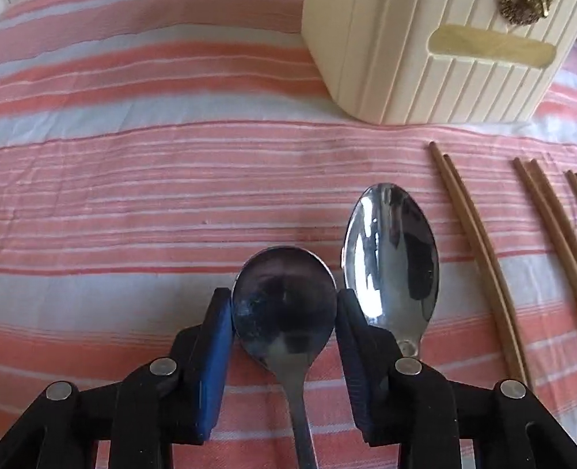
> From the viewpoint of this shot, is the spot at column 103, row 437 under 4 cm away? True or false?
False.
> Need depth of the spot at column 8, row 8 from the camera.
27.1 cm.
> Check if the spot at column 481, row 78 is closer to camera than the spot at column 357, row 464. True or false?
False.
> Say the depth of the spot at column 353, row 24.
14.5 cm.
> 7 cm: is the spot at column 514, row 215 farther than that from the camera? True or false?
True.
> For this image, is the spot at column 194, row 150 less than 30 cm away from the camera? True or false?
True.
